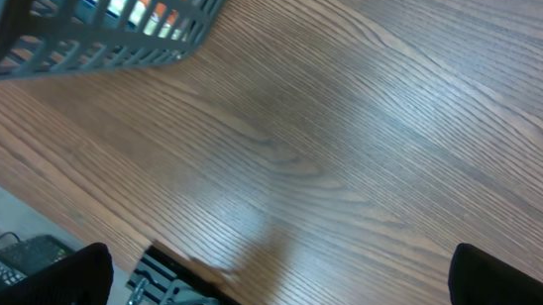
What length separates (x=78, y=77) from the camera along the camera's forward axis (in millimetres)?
396

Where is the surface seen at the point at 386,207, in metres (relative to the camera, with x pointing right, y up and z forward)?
(0.129, -0.061, 0.357)

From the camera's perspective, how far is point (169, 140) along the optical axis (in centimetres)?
38.9

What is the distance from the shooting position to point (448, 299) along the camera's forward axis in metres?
0.06

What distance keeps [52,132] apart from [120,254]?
0.606ft

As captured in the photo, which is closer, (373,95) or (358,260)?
(373,95)

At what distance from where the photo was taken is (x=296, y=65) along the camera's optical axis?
1.138 feet

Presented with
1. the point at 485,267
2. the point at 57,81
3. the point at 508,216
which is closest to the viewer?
the point at 485,267

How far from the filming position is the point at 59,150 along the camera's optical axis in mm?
421

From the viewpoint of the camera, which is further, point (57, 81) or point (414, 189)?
point (57, 81)

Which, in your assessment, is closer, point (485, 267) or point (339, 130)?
point (485, 267)

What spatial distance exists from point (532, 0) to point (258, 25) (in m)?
0.27

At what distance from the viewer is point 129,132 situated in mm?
397

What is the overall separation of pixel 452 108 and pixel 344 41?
0.13 metres

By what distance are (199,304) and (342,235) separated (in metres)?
0.19

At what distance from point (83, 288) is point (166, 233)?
34.8 centimetres

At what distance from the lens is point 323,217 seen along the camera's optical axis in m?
0.37

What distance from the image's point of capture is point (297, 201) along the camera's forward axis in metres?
0.38

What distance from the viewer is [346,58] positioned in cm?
33.6

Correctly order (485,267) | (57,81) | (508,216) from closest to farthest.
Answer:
(485,267) → (508,216) → (57,81)

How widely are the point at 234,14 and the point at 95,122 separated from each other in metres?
0.22

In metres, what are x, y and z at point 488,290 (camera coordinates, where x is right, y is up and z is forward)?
(0.053, -0.034, 0.078)

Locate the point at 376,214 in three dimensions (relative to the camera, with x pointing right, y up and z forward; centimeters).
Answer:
(11.8, -7.0, 36.1)
